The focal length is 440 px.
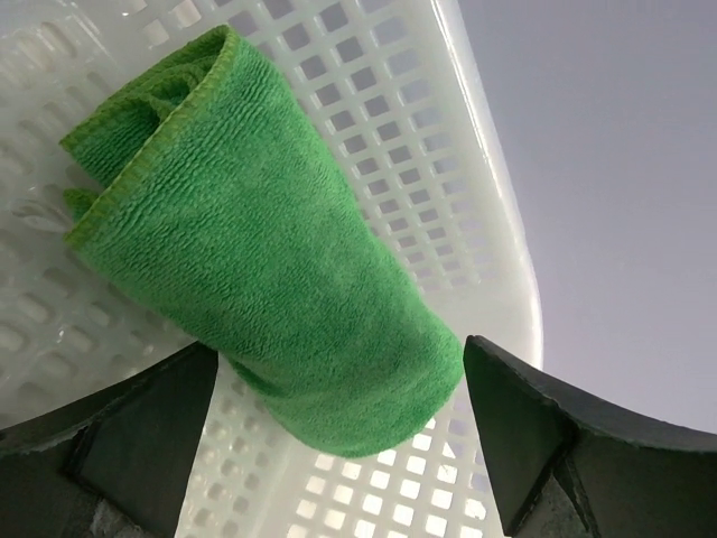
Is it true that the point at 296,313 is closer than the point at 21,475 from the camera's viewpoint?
No

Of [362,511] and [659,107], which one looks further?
[362,511]

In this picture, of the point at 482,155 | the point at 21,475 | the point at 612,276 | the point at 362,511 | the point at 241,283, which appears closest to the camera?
the point at 21,475

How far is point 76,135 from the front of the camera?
0.107 m

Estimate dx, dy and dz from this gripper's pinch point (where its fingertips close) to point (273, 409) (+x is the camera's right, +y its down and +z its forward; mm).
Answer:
(-25, 24, 7)

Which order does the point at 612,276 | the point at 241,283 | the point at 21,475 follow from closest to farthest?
the point at 21,475 < the point at 241,283 < the point at 612,276

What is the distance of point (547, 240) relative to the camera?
21.2 cm

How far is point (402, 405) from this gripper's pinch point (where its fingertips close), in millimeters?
37

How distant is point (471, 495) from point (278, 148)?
15.4cm

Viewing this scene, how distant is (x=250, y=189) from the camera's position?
0.103 metres

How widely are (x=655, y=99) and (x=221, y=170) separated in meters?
0.152

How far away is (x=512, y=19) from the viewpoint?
15.4 cm

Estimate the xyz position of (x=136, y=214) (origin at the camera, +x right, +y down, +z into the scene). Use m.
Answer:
(-0.050, -0.013, 0.094)

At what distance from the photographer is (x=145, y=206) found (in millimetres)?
93

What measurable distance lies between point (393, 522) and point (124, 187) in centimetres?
15.9

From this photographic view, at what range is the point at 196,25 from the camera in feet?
0.412

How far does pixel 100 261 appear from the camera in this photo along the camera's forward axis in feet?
0.325

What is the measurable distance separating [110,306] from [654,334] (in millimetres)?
249

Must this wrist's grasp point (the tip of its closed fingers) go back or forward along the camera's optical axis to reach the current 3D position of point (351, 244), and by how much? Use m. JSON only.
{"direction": "back", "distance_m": 0.020}

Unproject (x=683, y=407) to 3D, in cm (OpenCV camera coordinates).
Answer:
(18.8, 7.9, 25.5)

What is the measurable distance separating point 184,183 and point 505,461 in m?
0.103

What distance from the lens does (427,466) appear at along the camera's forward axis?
0.187m

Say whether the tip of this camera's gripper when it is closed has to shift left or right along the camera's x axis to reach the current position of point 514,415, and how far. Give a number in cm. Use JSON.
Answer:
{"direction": "right", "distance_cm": 4.4}

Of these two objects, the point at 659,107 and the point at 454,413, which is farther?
the point at 454,413

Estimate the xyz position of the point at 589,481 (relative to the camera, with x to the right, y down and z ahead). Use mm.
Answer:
(37, 34, 71)

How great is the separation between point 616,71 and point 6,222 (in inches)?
7.72

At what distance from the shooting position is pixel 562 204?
196 millimetres
